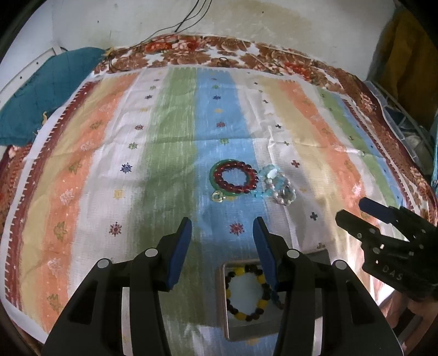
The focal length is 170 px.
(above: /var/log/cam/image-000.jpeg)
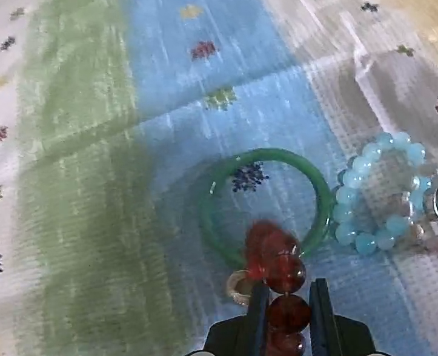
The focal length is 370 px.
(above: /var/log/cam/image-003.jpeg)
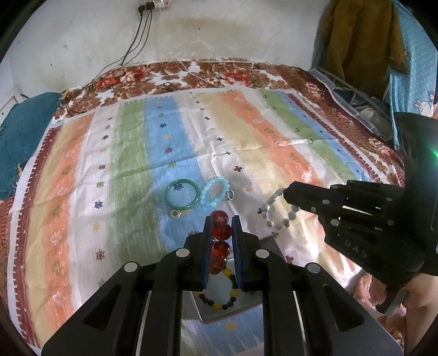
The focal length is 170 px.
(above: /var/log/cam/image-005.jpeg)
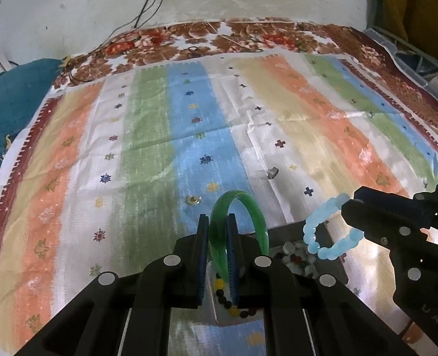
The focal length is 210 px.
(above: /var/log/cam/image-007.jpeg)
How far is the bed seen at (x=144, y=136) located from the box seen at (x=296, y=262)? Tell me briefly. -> Somewhere around 360 mm.
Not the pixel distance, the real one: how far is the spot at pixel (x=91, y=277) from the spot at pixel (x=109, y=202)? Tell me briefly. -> Best guess: 126 mm.
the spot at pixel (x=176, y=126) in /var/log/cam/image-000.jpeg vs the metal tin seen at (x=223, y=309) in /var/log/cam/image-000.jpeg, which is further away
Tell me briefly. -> The more distant is the spot at pixel (x=176, y=126) in /var/log/cam/image-000.jpeg.
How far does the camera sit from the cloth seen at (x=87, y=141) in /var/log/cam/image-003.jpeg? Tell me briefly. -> Roughly 253 mm from the viewpoint.
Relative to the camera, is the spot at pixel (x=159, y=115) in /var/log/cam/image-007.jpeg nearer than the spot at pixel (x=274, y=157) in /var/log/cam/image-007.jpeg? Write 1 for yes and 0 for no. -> 0
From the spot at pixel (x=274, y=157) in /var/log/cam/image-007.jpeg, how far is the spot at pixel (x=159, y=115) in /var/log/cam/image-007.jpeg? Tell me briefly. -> Just about 271 mm.
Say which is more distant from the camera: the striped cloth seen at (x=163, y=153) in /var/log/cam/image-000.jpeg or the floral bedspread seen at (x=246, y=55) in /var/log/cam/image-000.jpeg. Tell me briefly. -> Farther: the floral bedspread
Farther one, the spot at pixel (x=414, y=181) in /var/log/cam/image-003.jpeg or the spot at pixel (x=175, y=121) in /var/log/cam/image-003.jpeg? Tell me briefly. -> My answer is the spot at pixel (x=175, y=121) in /var/log/cam/image-003.jpeg.
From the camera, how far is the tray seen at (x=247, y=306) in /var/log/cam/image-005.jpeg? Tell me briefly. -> Close to 215 mm.
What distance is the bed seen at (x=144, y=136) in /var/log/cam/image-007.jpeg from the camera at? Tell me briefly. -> The depth is 411 mm.
